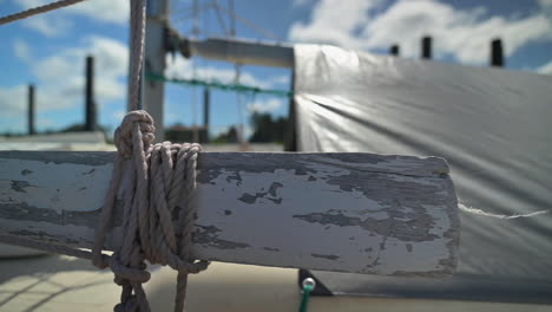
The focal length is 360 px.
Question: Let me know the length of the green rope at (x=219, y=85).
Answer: 49.7 cm.

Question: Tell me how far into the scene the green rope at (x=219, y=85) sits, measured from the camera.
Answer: 118.4 cm.

